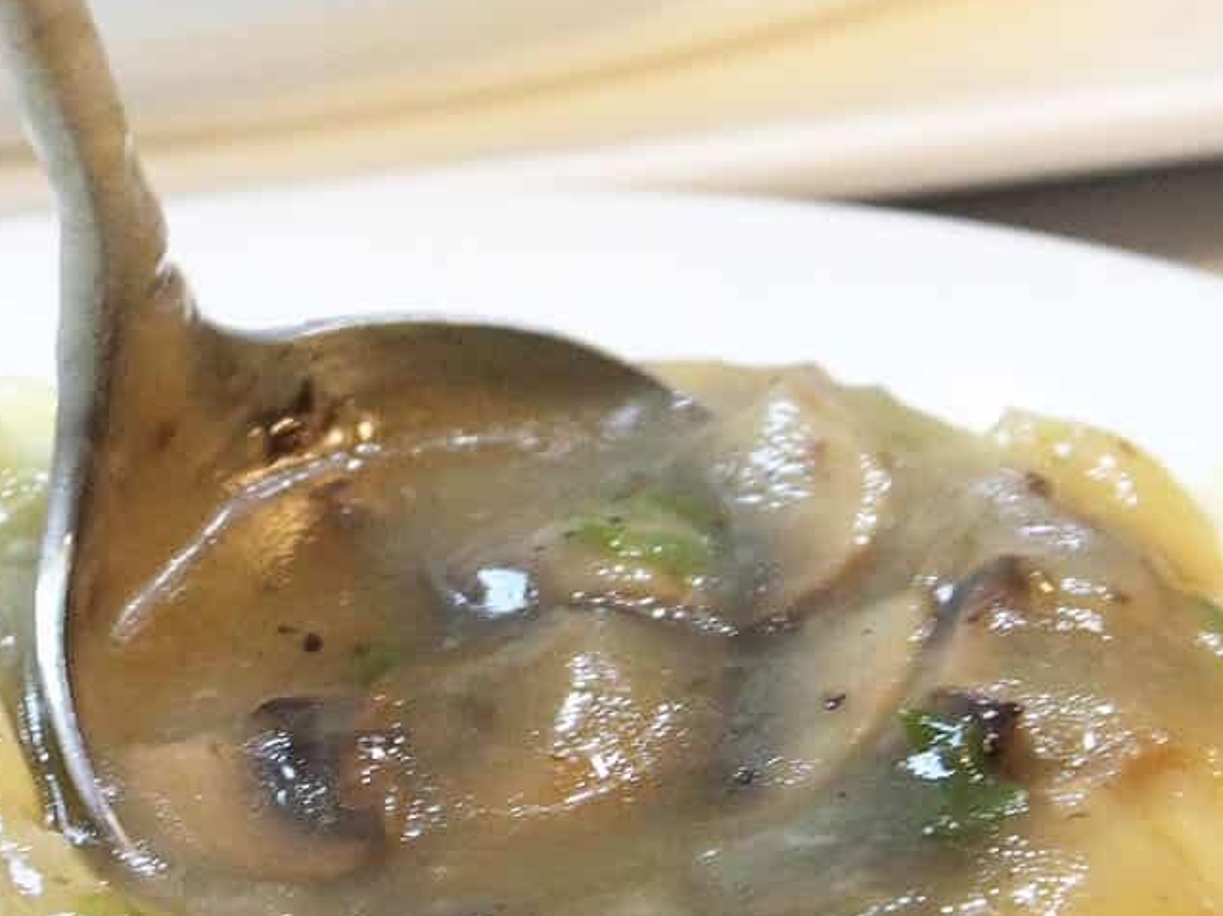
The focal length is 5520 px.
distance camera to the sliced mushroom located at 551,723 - 35.4 cm
